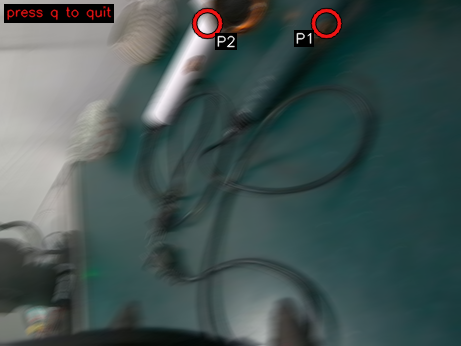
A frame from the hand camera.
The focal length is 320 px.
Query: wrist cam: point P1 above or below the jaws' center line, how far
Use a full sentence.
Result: Seen from the wrist camera, point P1 sits off the gripper axis vertically, at 45 millimeters up.
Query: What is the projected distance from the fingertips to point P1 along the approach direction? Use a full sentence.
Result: Depth-wise, along the approach, point P1 lies in front of the fingers by 241 millimeters.
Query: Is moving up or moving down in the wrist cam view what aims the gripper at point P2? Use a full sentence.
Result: Seen from the hand camera, aiming at point P2 calls for a shift up.
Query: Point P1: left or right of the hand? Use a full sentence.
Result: To bring the tool in line with point P1, nudge it right.
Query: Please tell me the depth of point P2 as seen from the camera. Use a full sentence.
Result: Along the camera's viewing axis, point P2 is 436 millimeters out.
